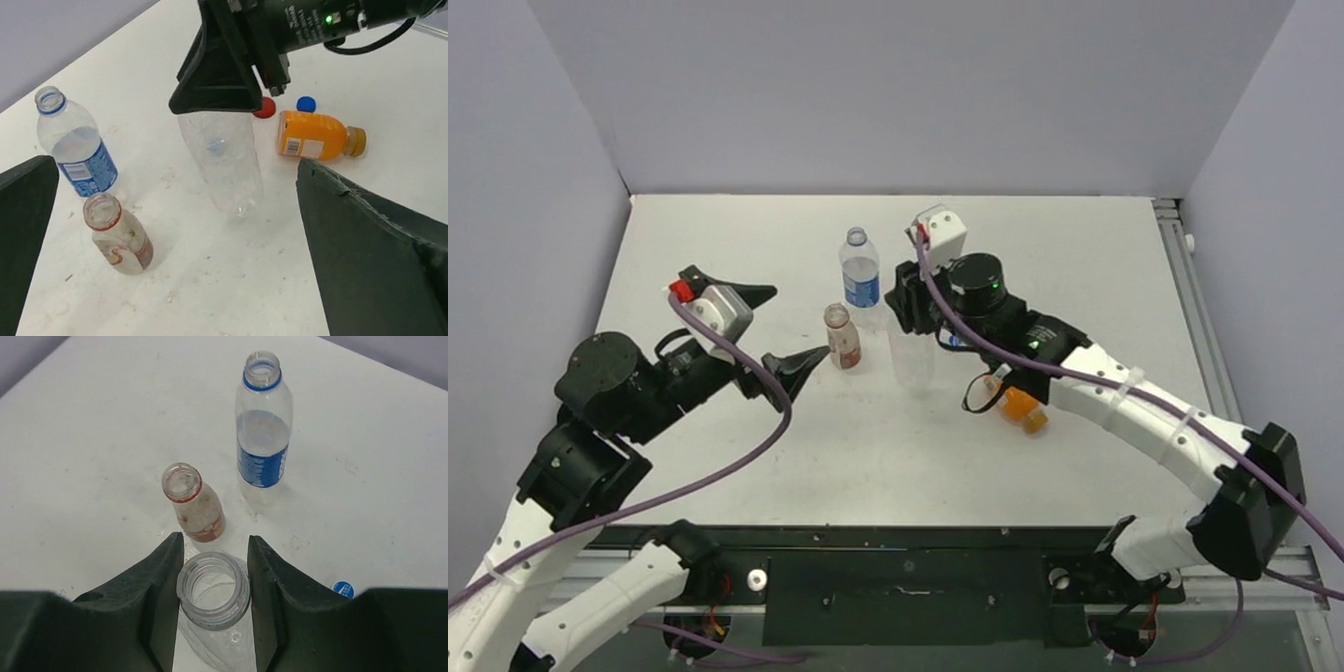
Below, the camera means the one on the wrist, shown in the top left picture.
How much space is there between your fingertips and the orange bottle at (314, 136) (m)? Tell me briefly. Approximately 0.442 meters.
